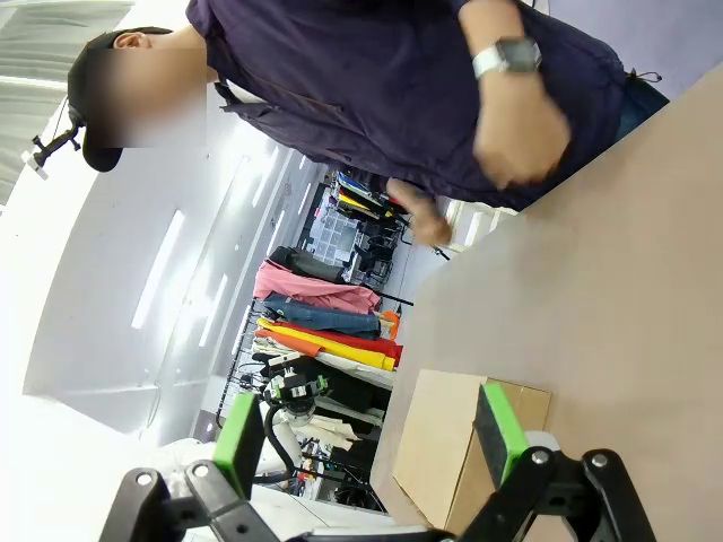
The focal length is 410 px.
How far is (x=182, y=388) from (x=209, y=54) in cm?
503.2

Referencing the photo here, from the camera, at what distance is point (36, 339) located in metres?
1.891

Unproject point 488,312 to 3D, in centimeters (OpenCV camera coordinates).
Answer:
(20.9, 5.6, 65.7)

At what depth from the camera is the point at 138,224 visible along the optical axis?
2.860m

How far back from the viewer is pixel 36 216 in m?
1.801

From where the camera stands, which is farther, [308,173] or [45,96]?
[308,173]

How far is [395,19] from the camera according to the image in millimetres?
431

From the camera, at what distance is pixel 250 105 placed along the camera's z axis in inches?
22.99

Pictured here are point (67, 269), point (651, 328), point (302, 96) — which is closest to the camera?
point (651, 328)

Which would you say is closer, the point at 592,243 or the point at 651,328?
the point at 651,328

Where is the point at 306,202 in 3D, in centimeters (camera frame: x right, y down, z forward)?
(-77.3, -104.8, 554.8)

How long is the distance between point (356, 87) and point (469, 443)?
0.446m

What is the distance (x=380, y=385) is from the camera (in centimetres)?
210.6

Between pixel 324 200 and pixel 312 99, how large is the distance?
5165 mm

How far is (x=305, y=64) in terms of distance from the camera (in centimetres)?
48.5

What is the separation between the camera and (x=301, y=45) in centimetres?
46.3

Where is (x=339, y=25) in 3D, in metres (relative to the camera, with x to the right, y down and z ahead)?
(-0.029, -0.312, 0.438)

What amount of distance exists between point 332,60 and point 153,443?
4816 mm

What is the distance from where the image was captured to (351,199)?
474.2 centimetres

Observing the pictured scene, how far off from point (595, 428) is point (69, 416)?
2514 mm

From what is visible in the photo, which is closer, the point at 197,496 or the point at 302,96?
the point at 197,496

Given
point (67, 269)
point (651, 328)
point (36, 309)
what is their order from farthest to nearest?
1. point (67, 269)
2. point (36, 309)
3. point (651, 328)

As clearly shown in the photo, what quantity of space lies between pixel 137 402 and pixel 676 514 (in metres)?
4.248
